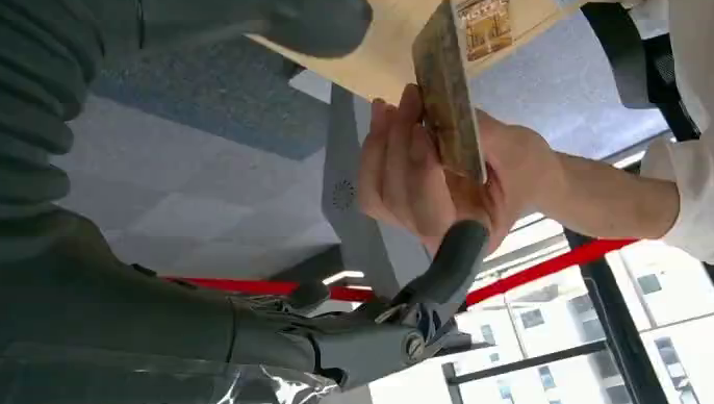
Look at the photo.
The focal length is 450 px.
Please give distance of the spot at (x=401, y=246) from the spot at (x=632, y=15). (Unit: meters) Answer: About 0.801 m.
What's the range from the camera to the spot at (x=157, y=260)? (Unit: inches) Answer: About 114.0 in.
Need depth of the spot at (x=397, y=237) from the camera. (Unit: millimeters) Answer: About 1287 mm.
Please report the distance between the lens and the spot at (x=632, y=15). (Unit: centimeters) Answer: About 66.3 cm.
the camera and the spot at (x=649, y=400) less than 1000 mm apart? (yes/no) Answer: No.
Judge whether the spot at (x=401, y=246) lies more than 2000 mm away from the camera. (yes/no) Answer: No.
